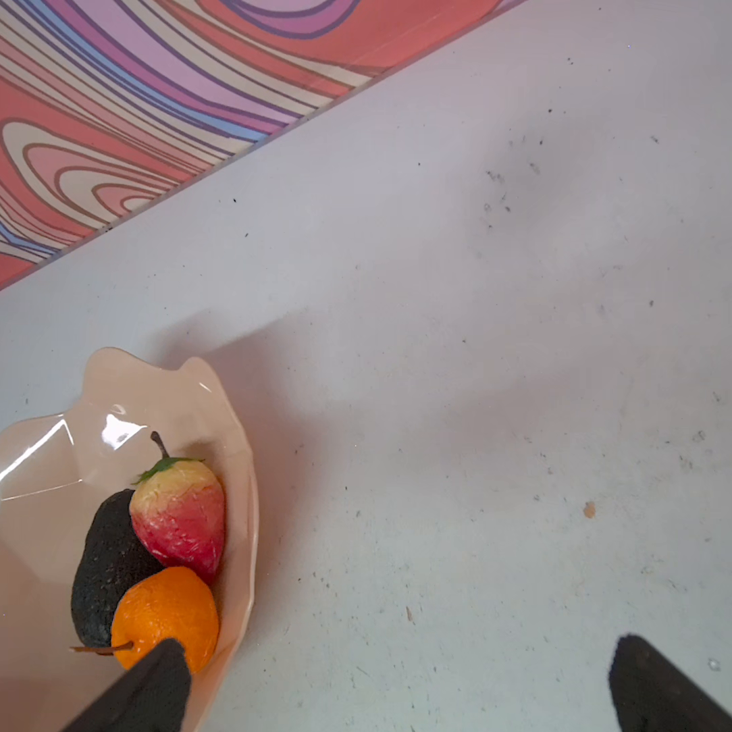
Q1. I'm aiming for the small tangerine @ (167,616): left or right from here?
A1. left

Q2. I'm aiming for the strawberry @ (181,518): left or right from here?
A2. left

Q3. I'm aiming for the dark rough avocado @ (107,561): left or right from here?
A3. left

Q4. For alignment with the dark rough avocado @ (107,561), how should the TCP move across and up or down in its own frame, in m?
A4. 0.168 m left, then 0.114 m down

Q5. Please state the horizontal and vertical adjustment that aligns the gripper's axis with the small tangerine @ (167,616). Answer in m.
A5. 0.114 m left, then 0.110 m down

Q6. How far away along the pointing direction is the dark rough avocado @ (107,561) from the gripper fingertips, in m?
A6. 0.143 m

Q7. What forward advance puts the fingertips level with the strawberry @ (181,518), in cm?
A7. 14.5 cm

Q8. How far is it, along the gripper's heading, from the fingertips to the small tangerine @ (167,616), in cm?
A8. 10.3 cm

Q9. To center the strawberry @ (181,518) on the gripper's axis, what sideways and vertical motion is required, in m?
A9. 0.119 m left, then 0.086 m down

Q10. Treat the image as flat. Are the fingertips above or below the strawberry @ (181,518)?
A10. below

